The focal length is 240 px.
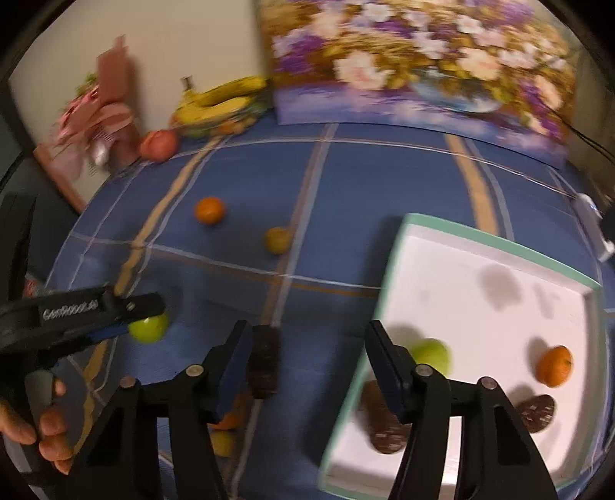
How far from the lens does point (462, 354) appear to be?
14.7 centimetres

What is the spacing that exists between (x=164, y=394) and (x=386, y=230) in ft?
0.714

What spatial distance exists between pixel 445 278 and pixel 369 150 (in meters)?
0.201

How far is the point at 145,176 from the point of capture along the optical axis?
1.276 ft

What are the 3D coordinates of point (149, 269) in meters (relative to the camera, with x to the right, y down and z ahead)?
(-0.197, 0.006, 0.248)

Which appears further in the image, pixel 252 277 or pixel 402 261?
pixel 252 277

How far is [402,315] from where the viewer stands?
175 mm

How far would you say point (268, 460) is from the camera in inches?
5.20

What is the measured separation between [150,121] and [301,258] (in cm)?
62.9

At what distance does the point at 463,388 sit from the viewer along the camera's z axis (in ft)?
0.214

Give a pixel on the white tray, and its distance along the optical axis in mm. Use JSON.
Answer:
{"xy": [492, 269], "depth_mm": 176}

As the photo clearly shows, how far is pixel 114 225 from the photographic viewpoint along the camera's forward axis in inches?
12.72

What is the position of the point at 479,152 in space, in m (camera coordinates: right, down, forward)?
(0.270, -0.174, 0.263)

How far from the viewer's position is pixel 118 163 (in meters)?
0.397

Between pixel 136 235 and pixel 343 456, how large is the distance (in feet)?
1.223

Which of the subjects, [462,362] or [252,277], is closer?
[462,362]

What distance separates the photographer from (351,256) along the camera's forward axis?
21.2 centimetres

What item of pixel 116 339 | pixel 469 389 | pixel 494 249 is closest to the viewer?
pixel 469 389
